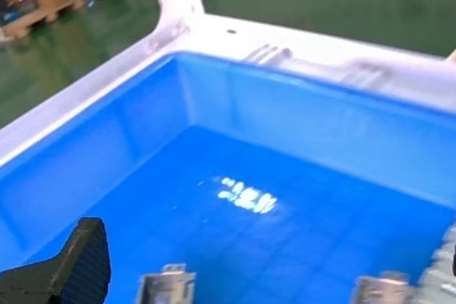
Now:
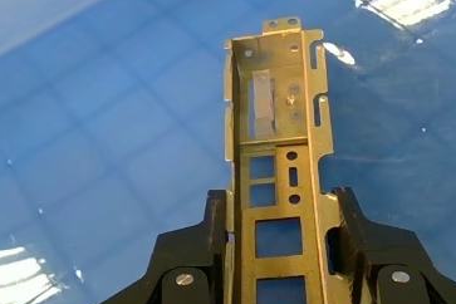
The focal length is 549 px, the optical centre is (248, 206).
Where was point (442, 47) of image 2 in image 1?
[225, 258]
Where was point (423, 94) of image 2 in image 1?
[219, 289]
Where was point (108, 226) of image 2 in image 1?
out of view
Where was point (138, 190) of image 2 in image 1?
out of view
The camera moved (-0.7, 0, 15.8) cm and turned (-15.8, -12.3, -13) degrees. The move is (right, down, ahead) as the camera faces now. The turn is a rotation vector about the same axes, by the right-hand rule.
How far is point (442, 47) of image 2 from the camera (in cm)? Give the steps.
Same point in image 1: (225, 258)
Lens distortion: small
Corrected for the turn = (225, 258) rotated by (15.8, 12.3, 13) degrees = (350, 113)
Shift in x = 350 - 442 = -92 px
Pixels from centre = 350 - 248 = 102 px
Depth = (focal length * move right - pixels from centre * move ahead) / shift = (549 * (-0.7) - 102 * 15.8) / (-92) = (-384.3 - 1611.6) / (-92) = -1995.9 / (-92) = 21.7 cm
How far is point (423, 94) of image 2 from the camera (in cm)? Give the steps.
Same point in image 1: (219, 289)
Lens distortion: small
Corrected for the turn = (219, 289) rotated by (15.8, 12.3, 13) degrees = (337, 142)
Shift in x = 337 - 423 = -86 px
Pixels from centre = 337 - 248 = 89 px
Depth = (focal length * move right - pixels from centre * move ahead) / shift = (549 * (-0.7) - 89 * 15.8) / (-86) = (-384.3 - 1406.2) / (-86) = -1790.5 / (-86) = 20.8 cm
